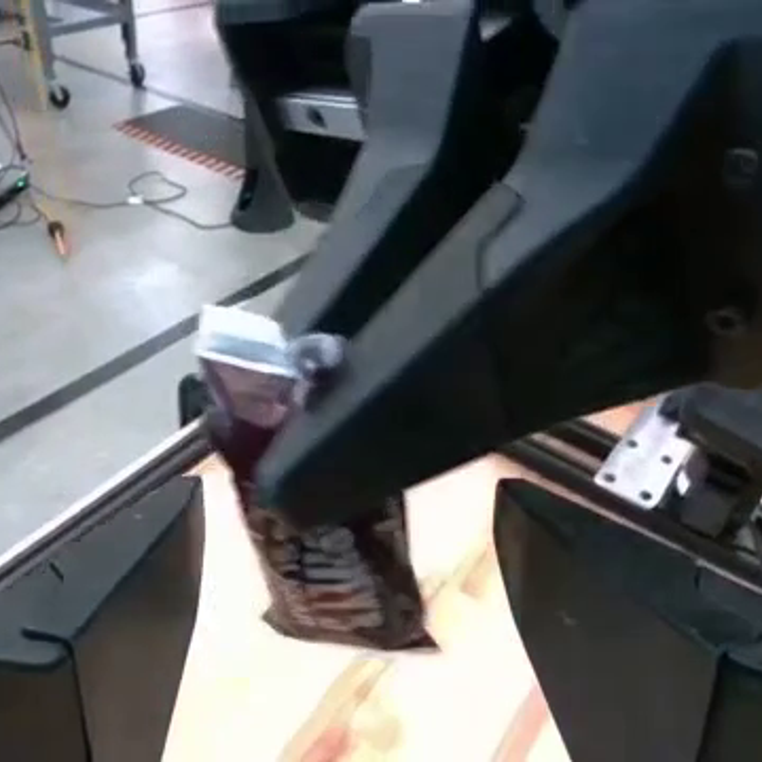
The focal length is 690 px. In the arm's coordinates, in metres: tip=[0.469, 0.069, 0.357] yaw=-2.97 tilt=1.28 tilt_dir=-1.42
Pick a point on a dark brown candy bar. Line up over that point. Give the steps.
Dark brown candy bar: pixel (322, 555)
Spot straight below the gripper: (352, 506)
Offset right in the picture ≈ -0.005 m
Offset up in the picture ≈ -0.011 m
Picture right, in the arm's axes = (cos(yaw), sin(yaw)) = (cos(-2.97), sin(-2.97)) = (-0.985, -0.171)
Picture up, in the arm's axes = (-sin(yaw), cos(yaw)) = (0.171, -0.985)
Move = offset right · picture right + offset up · picture up = -0.005 · (-0.985, -0.171) + (-0.011) · (0.171, -0.985) = (0.003, 0.012) m
Goal = tip + move = (0.469, 0.069) + (0.003, 0.012) = (0.472, 0.081) m
Length of the move = √(0.003² + 0.012²) = 0.012 m
Lined up before the move (within 0.02 m)? 0.012 < 0.02, so yes
